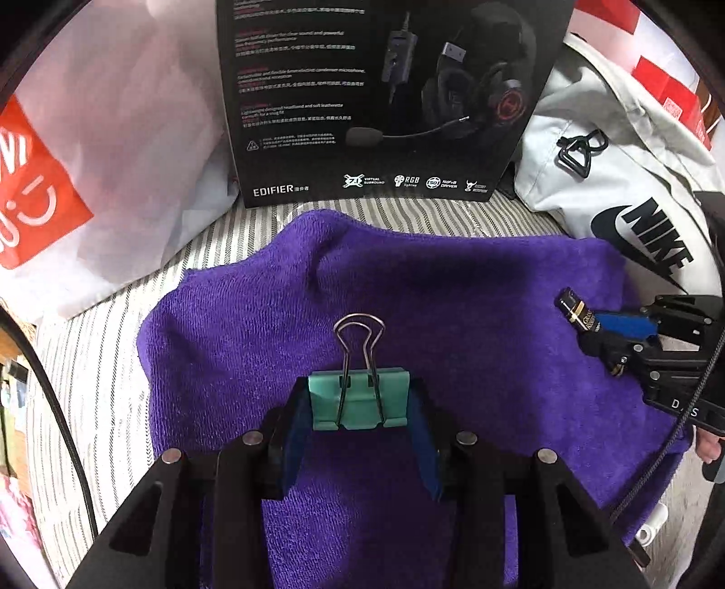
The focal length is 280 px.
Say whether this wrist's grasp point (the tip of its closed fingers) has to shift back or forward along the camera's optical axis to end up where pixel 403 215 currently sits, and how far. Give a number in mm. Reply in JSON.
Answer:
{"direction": "forward", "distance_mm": 66}

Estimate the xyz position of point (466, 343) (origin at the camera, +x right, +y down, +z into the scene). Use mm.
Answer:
(60, 16, 145)

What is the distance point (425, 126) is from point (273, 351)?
0.542ft

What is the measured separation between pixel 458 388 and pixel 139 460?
179 millimetres

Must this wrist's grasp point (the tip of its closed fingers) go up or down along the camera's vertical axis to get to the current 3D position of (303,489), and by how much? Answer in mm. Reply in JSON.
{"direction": "down", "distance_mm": 43}

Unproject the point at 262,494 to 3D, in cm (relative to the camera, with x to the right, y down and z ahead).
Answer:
(-2.6, 4.9, 6.1)

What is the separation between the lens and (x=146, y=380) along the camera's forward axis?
0.122 metres

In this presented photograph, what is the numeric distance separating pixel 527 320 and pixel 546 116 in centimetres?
17.9

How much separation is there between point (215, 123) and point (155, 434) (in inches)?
6.71

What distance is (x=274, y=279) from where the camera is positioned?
0.370 ft

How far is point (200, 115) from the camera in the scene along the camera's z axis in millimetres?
108

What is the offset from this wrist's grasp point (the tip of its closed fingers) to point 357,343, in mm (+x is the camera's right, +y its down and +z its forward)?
(0, -21, 6)

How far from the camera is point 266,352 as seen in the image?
0.123 meters

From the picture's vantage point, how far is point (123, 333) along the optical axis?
132mm

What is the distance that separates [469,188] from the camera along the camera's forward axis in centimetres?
20.4

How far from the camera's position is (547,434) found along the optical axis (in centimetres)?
12.3

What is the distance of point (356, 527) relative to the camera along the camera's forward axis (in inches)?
3.85

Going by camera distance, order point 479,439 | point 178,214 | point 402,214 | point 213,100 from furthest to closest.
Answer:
1. point 402,214
2. point 178,214
3. point 213,100
4. point 479,439

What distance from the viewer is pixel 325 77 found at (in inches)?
4.33

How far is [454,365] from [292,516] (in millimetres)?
110

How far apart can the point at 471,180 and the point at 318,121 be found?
13.1 centimetres

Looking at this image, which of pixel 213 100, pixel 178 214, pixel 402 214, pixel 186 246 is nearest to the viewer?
pixel 213 100

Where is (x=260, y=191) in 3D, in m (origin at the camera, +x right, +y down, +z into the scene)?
(-0.069, -0.087, 0.174)

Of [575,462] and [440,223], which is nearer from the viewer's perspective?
[575,462]

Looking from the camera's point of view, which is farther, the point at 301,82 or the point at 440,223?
the point at 440,223

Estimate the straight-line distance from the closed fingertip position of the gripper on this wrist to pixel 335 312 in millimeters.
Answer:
37
